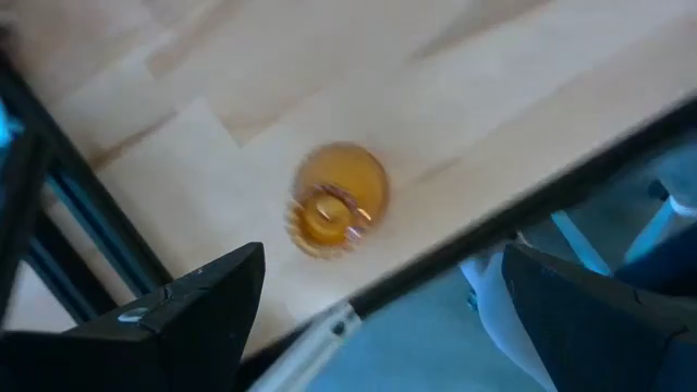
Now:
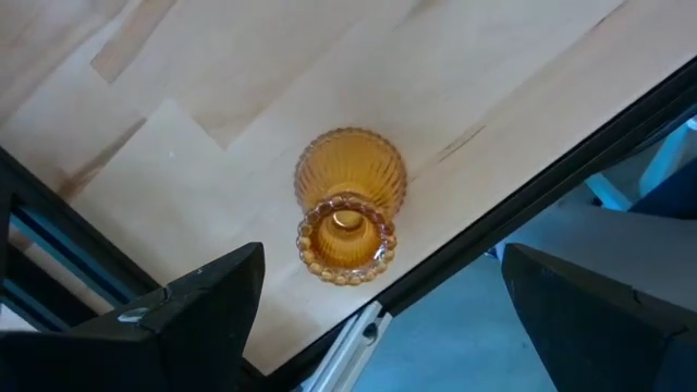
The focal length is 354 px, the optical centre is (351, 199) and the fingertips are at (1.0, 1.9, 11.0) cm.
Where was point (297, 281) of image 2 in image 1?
[281, 272]
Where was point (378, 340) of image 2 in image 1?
[344, 340]
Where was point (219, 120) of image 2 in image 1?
[239, 122]
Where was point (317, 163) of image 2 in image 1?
[313, 167]
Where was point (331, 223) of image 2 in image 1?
[317, 213]
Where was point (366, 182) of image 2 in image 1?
[352, 186]
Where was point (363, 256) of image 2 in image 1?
[337, 238]
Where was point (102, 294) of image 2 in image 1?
[109, 258]
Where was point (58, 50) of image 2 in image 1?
[119, 48]
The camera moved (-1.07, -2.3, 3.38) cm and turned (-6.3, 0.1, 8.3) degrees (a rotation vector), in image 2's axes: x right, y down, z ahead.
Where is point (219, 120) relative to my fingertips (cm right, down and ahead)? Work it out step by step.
In image 1: (239, 122)
Lens distortion: small
Without the rotation = (239, 122) rotated by (6.3, -0.1, -8.3) degrees = (222, 98)
Shift in y = 98 − 120 = -22 px
Pixels from centre = 98 − 199 = -101 px
Depth = (focal length × move down − pixels from centre × move ahead) / shift = (354 × (-2.3) − (-101) × 3.38) / (-22) = (-814.2 − (-341.38)) / (-22) = -472.82 / (-22) = 21.5 cm
Right of the camera = (x − centre x) × depth / focal length = (219 − 351) × 21.5 / 354 = -8.0 cm
Down from the camera = (y − centre y) × depth / focal length = (120 − 199) × 21.5 / 354 = -4.8 cm
Offset = (right, down, depth) − fingertips = (-8.0, -4.8, 21.5) − (1.0, 1.9, 11.0) = (-9.0, -6.7, 10.5) cm
Is that point where the fingertips would close? no
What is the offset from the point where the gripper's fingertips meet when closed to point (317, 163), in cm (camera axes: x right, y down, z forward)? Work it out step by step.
In image 1: (313, 167)
Lens distortion: small
Without the rotation = (313, 167) rotated by (6.3, -0.1, -8.3) degrees = (305, 133)
Shift in y = 133 − 163 = -30 px
Pixels from centre = 133 − 199 = -66 px
Depth = (focal length × move down − pixels from centre × move ahead) / shift = (354 × (-2.3) − (-66) × 3.38) / (-30) = (-814.2 − (-223.08)) / (-30) = -591.12 / (-30) = 19.7 cm
Right of the camera = (x − centre x) × depth / focal length = (317 − 351) × 19.7 / 354 = -1.9 cm
Down from the camera = (y − centre y) × depth / focal length = (163 − 199) × 19.7 / 354 = -2.0 cm
Offset = (right, down, depth) − fingertips = (-1.9, -2.0, 19.7) − (1.0, 1.9, 11.0) = (-2.9, -3.9, 8.7) cm
Is that point where the fingertips would close? no
